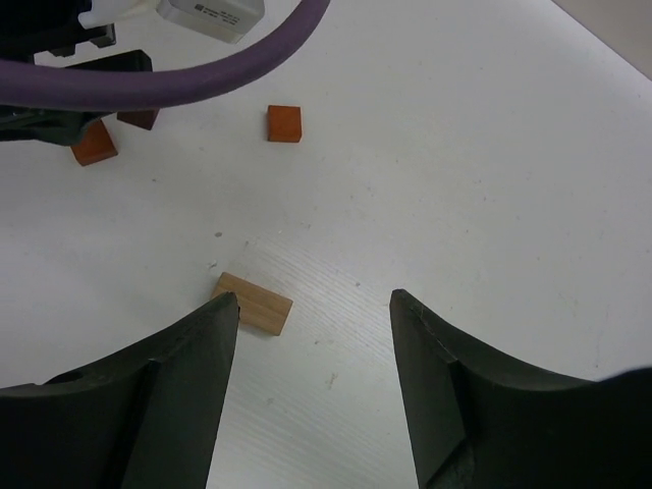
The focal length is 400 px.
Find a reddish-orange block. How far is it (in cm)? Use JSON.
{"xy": [283, 119], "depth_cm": 36.4}
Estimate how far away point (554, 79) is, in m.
0.477
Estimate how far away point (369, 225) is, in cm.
37.8
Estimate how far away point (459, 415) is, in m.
0.072
